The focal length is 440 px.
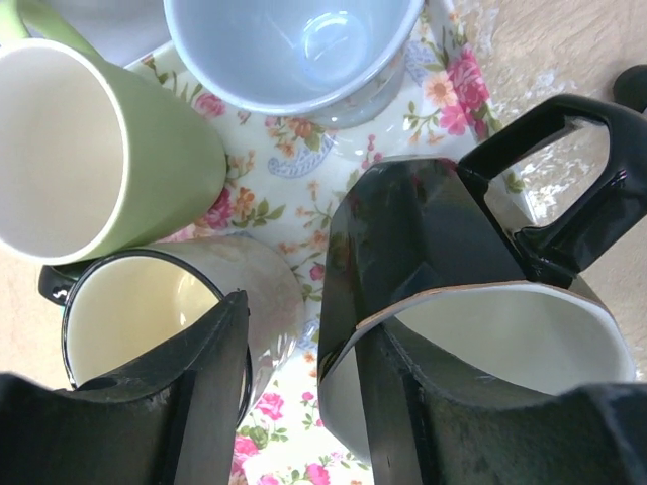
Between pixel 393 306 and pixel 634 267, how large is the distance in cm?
16.3

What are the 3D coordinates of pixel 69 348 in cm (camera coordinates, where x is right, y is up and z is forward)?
(-10.9, -4.5, 18.1)

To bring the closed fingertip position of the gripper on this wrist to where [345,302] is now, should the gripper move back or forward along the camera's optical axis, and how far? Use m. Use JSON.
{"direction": "back", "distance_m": 0.018}

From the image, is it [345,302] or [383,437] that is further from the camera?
[345,302]

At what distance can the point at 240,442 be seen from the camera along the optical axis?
0.265 meters

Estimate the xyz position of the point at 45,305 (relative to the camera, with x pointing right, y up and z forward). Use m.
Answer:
(-0.191, -0.043, 0.290)

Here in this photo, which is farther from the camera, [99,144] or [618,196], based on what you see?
[99,144]

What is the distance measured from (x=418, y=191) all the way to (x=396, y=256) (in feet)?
0.111

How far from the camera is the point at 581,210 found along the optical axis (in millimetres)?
108

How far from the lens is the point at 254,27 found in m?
0.179

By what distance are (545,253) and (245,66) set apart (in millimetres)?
121

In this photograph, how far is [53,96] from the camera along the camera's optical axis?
0.568ft

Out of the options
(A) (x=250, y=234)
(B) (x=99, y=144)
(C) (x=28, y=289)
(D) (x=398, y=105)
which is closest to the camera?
(B) (x=99, y=144)

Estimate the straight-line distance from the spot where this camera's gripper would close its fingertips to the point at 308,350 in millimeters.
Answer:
105

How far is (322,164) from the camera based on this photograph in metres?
0.234

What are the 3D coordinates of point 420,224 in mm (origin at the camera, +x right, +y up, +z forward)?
(29, 5, 132)

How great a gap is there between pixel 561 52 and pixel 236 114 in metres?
0.163

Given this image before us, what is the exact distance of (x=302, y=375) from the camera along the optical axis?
9.85 inches

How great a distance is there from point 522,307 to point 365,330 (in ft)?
0.224

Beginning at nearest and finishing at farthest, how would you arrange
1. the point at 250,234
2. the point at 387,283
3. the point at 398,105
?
the point at 387,283, the point at 398,105, the point at 250,234

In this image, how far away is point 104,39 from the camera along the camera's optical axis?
231mm

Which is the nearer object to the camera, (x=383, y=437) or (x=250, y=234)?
(x=383, y=437)

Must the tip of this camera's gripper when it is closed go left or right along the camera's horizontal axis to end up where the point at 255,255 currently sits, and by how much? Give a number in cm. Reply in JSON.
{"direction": "left", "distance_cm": 2.4}

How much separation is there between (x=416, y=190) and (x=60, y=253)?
134mm

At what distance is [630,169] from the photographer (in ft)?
0.330

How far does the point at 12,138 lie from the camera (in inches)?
6.86

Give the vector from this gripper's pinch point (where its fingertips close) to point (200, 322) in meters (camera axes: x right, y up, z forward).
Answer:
(-0.022, 0.008, -0.037)
